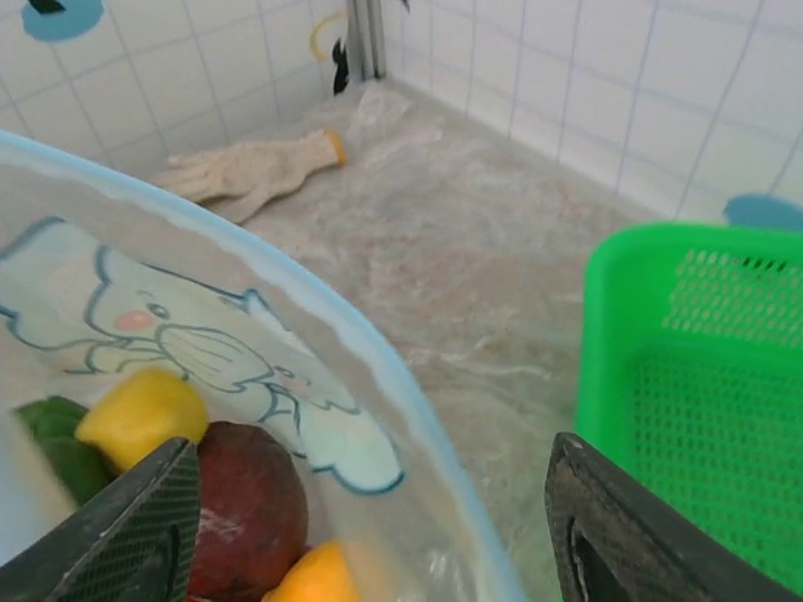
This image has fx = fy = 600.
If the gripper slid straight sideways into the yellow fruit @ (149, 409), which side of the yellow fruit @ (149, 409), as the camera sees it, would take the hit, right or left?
right
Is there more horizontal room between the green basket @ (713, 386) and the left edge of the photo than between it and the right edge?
yes
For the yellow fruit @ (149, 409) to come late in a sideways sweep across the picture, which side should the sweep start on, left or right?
right
